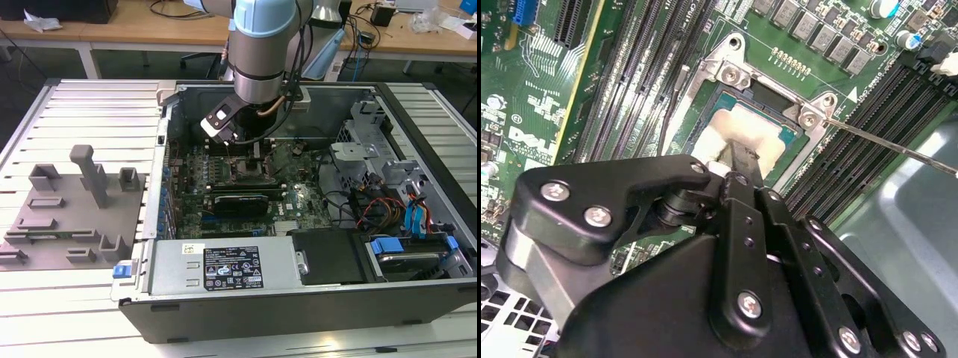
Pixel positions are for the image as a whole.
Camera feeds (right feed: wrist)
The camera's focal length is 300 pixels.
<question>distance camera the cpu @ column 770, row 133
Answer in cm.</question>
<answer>15.4</answer>
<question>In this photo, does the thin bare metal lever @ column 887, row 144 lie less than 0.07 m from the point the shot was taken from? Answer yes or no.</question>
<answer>No.</answer>
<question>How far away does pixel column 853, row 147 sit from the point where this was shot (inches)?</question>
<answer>6.4</answer>
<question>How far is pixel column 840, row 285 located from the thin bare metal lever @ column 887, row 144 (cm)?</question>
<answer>5.6</answer>
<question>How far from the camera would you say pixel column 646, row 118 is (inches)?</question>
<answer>6.1</answer>
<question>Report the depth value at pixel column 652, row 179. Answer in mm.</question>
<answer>92</answer>
